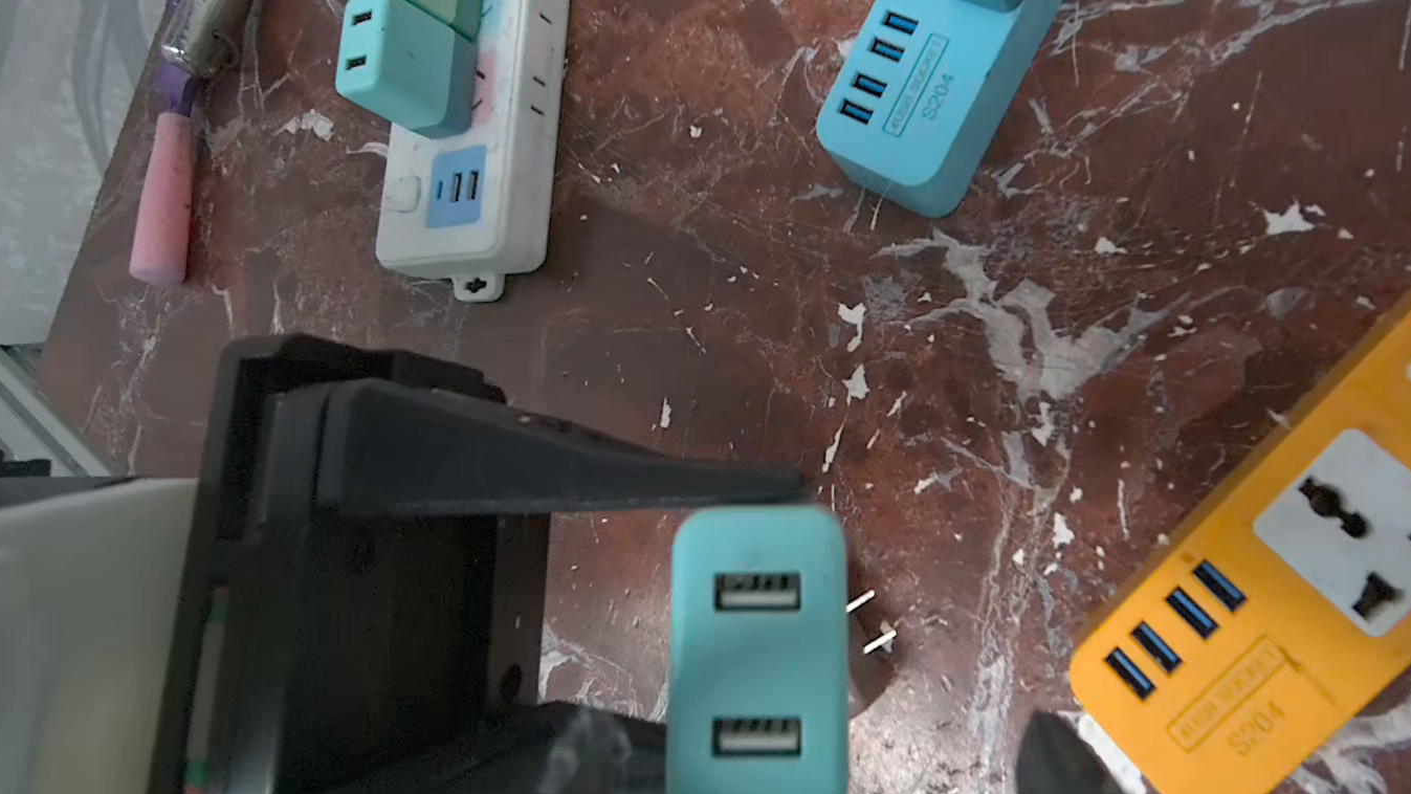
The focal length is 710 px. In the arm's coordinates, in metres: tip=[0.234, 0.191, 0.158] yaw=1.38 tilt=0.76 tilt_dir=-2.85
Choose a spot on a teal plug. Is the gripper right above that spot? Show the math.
Teal plug: at (755, 685)
Where the gripper would land: (817, 740)
Offset right in the picture ≈ -0.007 m
Offset up in the picture ≈ 0.007 m
Picture right, in the arm's axes = (cos(yaw), sin(yaw)) = (cos(1.38), sin(1.38)) = (0.190, 0.982)
Picture up, in the arm's axes = (-sin(yaw), cos(yaw)) = (-0.982, 0.190)
Move = offset right * picture right + offset up * picture up = -0.007 * (0.190, 0.982) + 0.007 * (-0.982, 0.190) = (-0.008, -0.006) m
Goal = tip + move = (0.234, 0.191) + (-0.008, -0.006) = (0.226, 0.185) m
Distance to move = sqrt((-0.008)^2 + (-0.006)^2) = 0.010 m
Lined up (within 0.02 m)? 0.010 < 0.02, so yes
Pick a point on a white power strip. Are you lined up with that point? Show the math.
White power strip: at (534, 32)
Where the gripper would land: (817, 740)
Offset right in the picture ≈ -0.192 m
Offset up in the picture ≈ 0.220 m
Picture right, in the arm's axes = (cos(yaw), sin(yaw)) = (cos(1.38), sin(1.38)) = (0.190, 0.982)
Picture up, in the arm's axes = (-sin(yaw), cos(yaw)) = (-0.982, 0.190)
Move = offset right * picture right + offset up * picture up = -0.192 * (0.190, 0.982) + 0.220 * (-0.982, 0.190) = (-0.253, -0.147) m
Goal = tip + move = (0.234, 0.191) + (-0.253, -0.147) = (-0.019, 0.044) m
Distance to move = sqrt((-0.253)^2 + (-0.147)^2) = 0.293 m
Lined up (within 0.02 m)? 0.293 >= 0.02, so no
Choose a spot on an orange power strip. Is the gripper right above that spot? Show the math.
Orange power strip: at (1231, 730)
Where the gripper would land: (817, 740)
Offset right in the picture ≈ 0.060 m
Offset up in the picture ≈ -0.023 m
Picture right, in the arm's axes = (cos(yaw), sin(yaw)) = (cos(1.38), sin(1.38)) = (0.190, 0.982)
Picture up, in the arm's axes = (-sin(yaw), cos(yaw)) = (-0.982, 0.190)
Move = offset right * picture right + offset up * picture up = 0.060 * (0.190, 0.982) + (-0.023) * (-0.982, 0.190) = (0.034, 0.055) m
Goal = tip + move = (0.234, 0.191) + (0.034, 0.055) = (0.268, 0.246) m
Distance to move = sqrt(0.034^2 + 0.055^2) = 0.065 m
Lined up (within 0.02 m)? 0.065 >= 0.02, so no
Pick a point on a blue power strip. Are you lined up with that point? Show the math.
Blue power strip: at (925, 130)
Where the gripper would land: (817, 740)
Offset right in the picture ≈ -0.012 m (as if seen from straight overhead; perspective puts the point's pixel right of the landing spot)
Offset up in the picture ≈ 0.139 m
Picture right, in the arm's axes = (cos(yaw), sin(yaw)) = (cos(1.38), sin(1.38)) = (0.190, 0.982)
Picture up, in the arm's axes = (-sin(yaw), cos(yaw)) = (-0.982, 0.190)
Move = offset right * picture right + offset up * picture up = -0.012 * (0.190, 0.982) + 0.139 * (-0.982, 0.190) = (-0.139, 0.015) m
Goal = tip + move = (0.234, 0.191) + (-0.139, 0.015) = (0.095, 0.206) m
Distance to move = sqrt((-0.139)^2 + 0.015^2) = 0.140 m
Lined up (within 0.02 m)? 0.140 >= 0.02, so no
